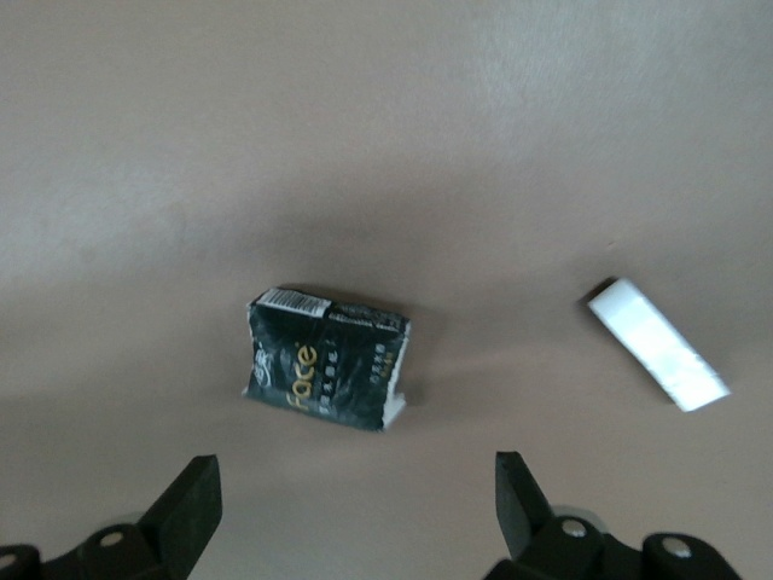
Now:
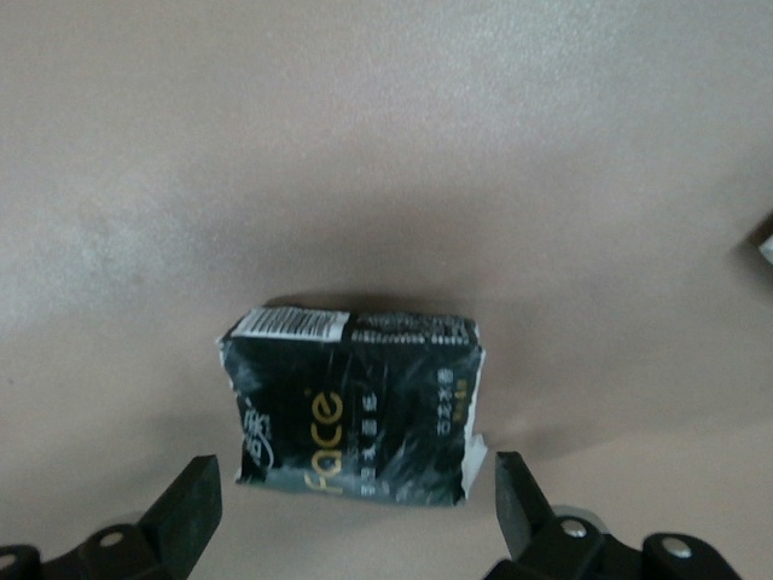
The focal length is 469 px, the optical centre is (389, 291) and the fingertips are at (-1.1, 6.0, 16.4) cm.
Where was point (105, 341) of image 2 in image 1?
[170, 293]
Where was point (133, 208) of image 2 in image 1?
[205, 211]
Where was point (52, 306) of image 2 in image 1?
[140, 264]
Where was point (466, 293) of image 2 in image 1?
[408, 300]
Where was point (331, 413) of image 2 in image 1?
[308, 359]
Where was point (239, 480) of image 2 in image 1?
[245, 394]
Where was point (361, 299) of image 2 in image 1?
[340, 293]
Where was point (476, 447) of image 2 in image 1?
[398, 401]
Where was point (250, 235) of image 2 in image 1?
[277, 241]
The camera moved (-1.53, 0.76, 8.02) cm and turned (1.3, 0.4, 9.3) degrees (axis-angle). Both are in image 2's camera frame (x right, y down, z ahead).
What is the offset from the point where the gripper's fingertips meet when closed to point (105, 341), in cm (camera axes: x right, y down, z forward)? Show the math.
In image 1: (170, 293)
Lens distortion: small
Corrected for the turn = (170, 293) rotated by (-1.3, -0.4, -9.3) degrees = (170, 339)
Disparity in x = 170 - 105 = 65 px
Pixels from centre = 170 - 389 = -219 px
Depth = (focal length × move right - pixels from centre × move ahead) / disparity = (469 × (-1.53) - (-219) × 8.02) / 65 = (-717.57 - (-1756.38)) / 65 = 1038.81 / 65 = 16.0 cm
Right of the camera = (x - centre x) × depth / focal length = (105 - 389) × 16.0 / 469 = -9.7 cm
Down from the camera = (y - centre y) × depth / focal length = (341 - 291) × 16.0 / 469 = 1.7 cm
Offset = (right, down, depth) - fingertips = (-9.7, 1.7, 16.0) - (-1.1, 6.0, 16.4) = (-8.6, -4.3, -0.4) cm
Between the fingers? no
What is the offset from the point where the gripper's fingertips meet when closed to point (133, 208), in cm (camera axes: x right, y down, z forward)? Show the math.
In image 1: (205, 211)
Lens distortion: small
Corrected for the turn = (205, 211) rotated by (-1.3, -0.4, -9.3) degrees = (192, 253)
Disparity in x = 192 - 133 = 59 px
Pixels from centre = 192 - 389 = -197 px
Depth = (focal length × move right - pixels from centre × move ahead) / disparity = (469 × (-1.53) - (-197) × 8.02) / 59 = (-717.57 - (-1579.94)) / 59 = 862.37 / 59 = 14.6 cm
Right of the camera = (x - centre x) × depth / focal length = (133 - 389) × 14.6 / 469 = -8.0 cm
Down from the camera = (y - centre y) × depth / focal length = (208 - 291) × 14.6 / 469 = -2.6 cm
Offset = (right, down, depth) - fingertips = (-8.0, -2.6, 14.6) - (-1.1, 6.0, 16.4) = (-6.9, -8.6, -1.8) cm
Between the fingers? no
